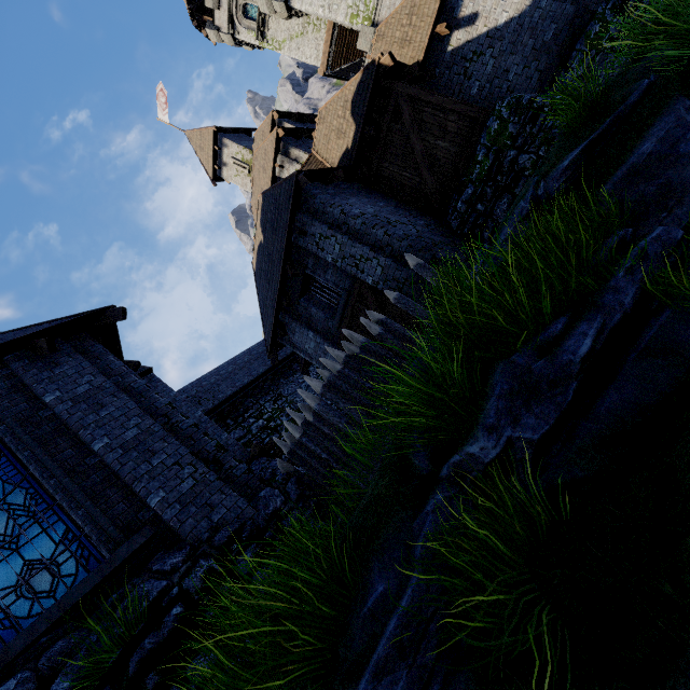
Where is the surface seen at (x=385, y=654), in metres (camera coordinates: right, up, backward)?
(0.25, -1.88, -2.10)

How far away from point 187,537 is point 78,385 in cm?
382

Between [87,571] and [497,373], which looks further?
[87,571]

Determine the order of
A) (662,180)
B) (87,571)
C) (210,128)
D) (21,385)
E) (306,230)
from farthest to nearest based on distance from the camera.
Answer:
(210,128)
(306,230)
(21,385)
(87,571)
(662,180)

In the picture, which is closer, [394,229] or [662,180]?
[662,180]

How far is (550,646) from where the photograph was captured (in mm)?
1692

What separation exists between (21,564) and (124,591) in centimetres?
210

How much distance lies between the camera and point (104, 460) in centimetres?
597

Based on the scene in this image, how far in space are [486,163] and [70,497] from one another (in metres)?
11.8

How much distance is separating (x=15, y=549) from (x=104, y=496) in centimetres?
122

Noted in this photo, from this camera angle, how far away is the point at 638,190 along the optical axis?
3539 mm

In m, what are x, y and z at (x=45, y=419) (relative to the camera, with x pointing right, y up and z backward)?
(-5.46, -1.37, -6.30)

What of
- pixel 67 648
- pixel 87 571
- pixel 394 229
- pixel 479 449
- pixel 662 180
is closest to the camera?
pixel 479 449

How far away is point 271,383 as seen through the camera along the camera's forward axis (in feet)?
81.4

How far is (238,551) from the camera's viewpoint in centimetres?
521

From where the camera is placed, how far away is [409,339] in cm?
664

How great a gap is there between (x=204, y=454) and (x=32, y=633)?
2.97 metres

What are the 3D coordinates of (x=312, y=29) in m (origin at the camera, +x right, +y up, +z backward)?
(-3.32, 31.88, -34.88)

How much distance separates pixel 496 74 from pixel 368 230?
24.2 feet

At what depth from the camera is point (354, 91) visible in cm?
1131

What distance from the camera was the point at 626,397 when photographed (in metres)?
2.45

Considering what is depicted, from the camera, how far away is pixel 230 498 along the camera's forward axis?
5.87 meters

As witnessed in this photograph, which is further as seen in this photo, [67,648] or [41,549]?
[41,549]
